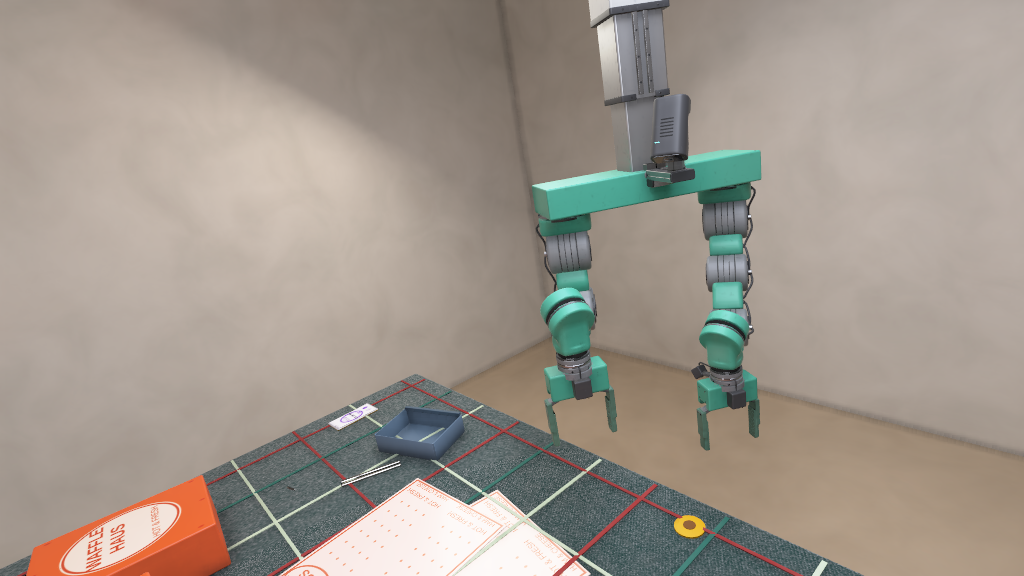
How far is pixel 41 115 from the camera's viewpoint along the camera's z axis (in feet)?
7.04

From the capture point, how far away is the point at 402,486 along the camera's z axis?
1.43 m

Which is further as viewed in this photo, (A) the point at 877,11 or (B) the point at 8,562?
(B) the point at 8,562

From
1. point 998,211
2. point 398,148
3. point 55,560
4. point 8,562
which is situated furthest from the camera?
point 398,148

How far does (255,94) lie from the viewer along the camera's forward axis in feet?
8.68

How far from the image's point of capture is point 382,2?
9.904 feet

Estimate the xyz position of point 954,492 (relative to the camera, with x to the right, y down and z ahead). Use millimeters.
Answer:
(1713, 791, 2053)

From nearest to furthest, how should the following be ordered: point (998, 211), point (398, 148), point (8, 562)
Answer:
point (998, 211)
point (8, 562)
point (398, 148)

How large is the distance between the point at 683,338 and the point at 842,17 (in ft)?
5.96

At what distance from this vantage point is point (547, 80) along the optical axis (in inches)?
135.73

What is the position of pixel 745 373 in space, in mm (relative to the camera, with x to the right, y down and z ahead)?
(492, 180, 1118)

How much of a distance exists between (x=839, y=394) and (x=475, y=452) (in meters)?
2.08

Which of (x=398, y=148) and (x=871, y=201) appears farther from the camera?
(x=398, y=148)

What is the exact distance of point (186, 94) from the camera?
96.77 inches

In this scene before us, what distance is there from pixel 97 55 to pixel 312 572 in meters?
2.33

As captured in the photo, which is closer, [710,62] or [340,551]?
[340,551]

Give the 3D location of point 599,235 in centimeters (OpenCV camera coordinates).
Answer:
(58.1, -34.9, 352.2)

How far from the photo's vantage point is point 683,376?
326.5cm

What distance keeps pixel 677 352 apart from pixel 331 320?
6.910 feet

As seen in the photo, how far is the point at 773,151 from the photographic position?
99.85 inches

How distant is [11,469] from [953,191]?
3979 millimetres

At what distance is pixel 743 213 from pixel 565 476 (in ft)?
2.81

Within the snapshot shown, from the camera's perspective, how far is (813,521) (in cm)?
203.0
